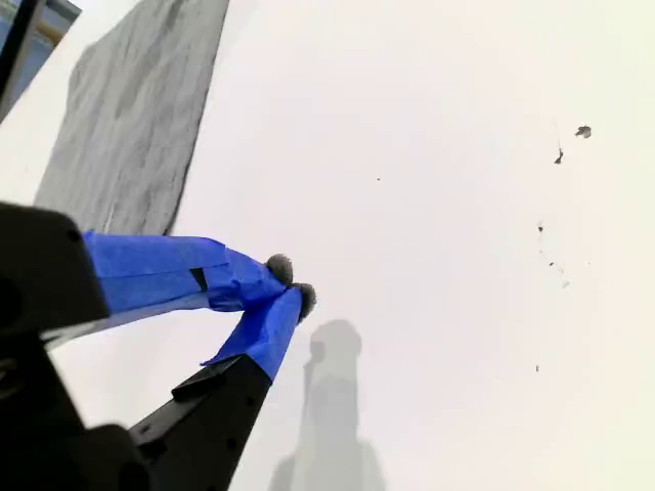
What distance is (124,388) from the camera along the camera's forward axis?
9.27 inches

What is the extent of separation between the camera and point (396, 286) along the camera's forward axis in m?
0.146

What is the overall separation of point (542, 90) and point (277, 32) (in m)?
0.161

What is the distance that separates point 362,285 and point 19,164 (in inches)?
21.87

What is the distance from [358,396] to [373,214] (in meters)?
0.061

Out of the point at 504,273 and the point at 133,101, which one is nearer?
the point at 504,273

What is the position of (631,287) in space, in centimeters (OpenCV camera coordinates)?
(6.7, 1.0, 10.3)

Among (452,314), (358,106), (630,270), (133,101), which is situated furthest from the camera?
(133,101)

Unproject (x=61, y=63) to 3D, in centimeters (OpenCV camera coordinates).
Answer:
(-32.8, -22.0, 56.5)

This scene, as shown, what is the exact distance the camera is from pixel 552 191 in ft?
0.398

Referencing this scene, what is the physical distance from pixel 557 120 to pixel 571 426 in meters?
0.078

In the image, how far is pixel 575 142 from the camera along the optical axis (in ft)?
0.397

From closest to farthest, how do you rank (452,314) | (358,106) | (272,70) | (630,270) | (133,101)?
(630,270)
(452,314)
(358,106)
(272,70)
(133,101)

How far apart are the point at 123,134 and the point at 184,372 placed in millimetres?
218

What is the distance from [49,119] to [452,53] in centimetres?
51.1

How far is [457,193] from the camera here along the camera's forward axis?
140 millimetres

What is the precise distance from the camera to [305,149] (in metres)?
0.198

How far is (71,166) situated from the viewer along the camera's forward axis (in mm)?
409

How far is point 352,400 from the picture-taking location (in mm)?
144

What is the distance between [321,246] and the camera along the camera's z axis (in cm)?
17.4

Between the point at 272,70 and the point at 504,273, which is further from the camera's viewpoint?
the point at 272,70

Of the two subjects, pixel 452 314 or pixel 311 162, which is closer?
pixel 452 314

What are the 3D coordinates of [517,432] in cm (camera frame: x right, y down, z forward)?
(4.4, 4.4, 11.0)
